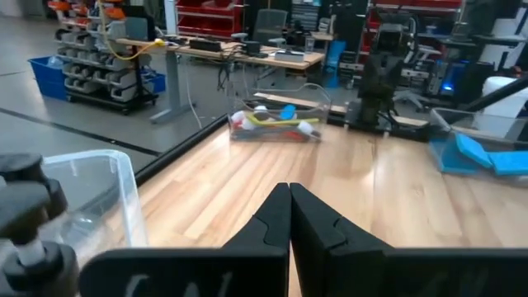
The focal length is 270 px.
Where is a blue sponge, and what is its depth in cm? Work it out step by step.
Location: (470, 148)
Edges: (455, 138), (491, 162)
Size in pixels = √((491 - 455)² + (162 - 138)²) = 43 px
Actual size ≈ 9.1 cm
Distance from the camera = focal length × actual size / size in pixels = 270 × 9.1 / 43 = 57.1 cm
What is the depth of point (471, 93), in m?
3.540
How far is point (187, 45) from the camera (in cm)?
229.5
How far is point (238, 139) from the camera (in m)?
0.650
